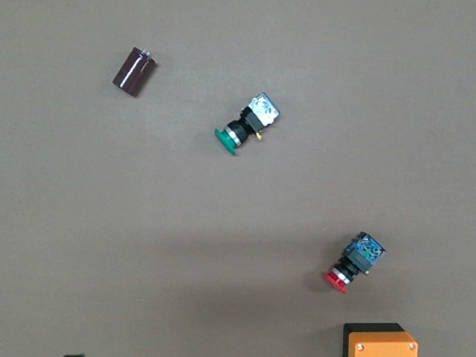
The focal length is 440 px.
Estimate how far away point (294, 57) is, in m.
0.545
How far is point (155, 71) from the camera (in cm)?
54.6
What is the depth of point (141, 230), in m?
0.572
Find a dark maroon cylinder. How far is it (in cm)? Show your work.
Pixel: (137, 67)
Edges: (124, 89), (147, 52)
Apparent span = sqrt((147 - 124)^2 + (89 - 52)^2) = 44 px
Actual span ≈ 5.3 cm
Distance = focal length * actual span / apparent span = 440 * 5.3 / 44 = 53.0 cm
